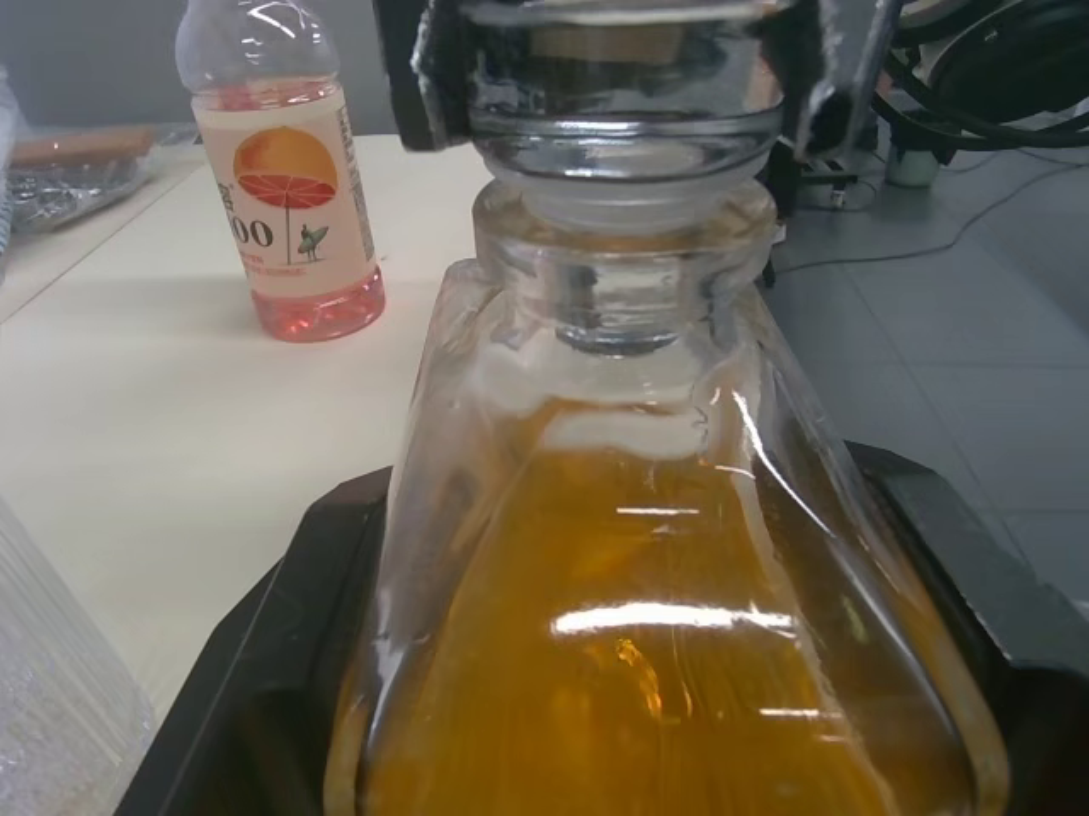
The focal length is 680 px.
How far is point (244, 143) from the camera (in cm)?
27.7
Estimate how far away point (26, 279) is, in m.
0.39
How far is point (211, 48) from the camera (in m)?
0.26
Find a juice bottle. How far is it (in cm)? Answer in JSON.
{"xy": [259, 63], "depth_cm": 26.3}
